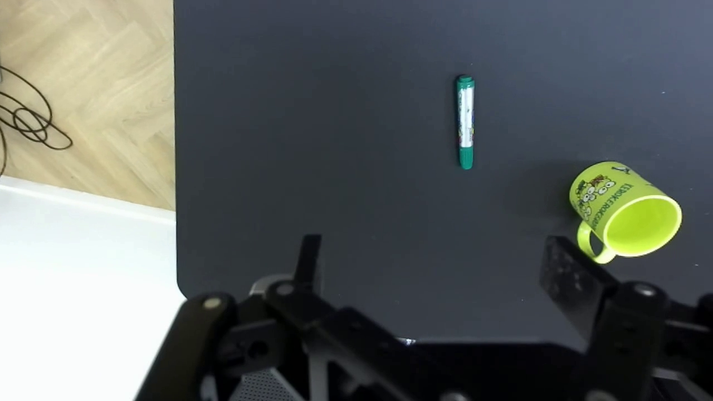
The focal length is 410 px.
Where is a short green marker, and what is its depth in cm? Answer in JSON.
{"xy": [464, 84], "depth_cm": 47.3}
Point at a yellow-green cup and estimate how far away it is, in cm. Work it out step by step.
Pixel: (632, 224)
Opposite edges: (616, 162), (636, 256)
Apparent span = √((636 - 616)² + (256 - 162)²) = 96 px
Actual span ≈ 12.2 cm
Distance = focal length × actual span / apparent span = 410 × 12.2 / 96 = 52.1 cm
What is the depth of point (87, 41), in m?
1.220
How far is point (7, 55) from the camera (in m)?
1.250
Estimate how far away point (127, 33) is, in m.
1.203
